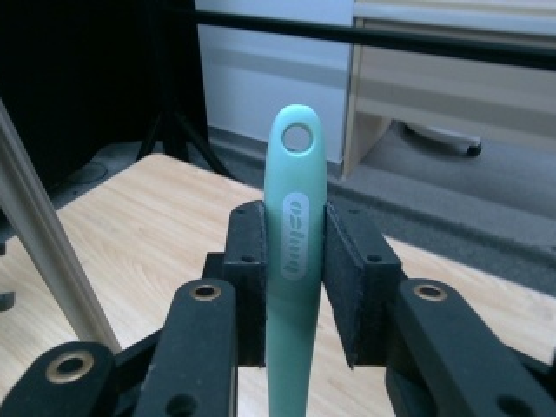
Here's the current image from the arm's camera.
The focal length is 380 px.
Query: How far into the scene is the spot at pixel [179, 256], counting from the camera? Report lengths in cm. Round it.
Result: 54
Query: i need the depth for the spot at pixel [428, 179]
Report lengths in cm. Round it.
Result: 171
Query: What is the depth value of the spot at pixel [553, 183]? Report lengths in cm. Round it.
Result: 166
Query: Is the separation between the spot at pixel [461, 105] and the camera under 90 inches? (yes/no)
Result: yes
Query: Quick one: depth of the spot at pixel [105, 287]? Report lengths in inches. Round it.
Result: 20
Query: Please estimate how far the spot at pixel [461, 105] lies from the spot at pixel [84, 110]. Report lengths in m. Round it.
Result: 1.57
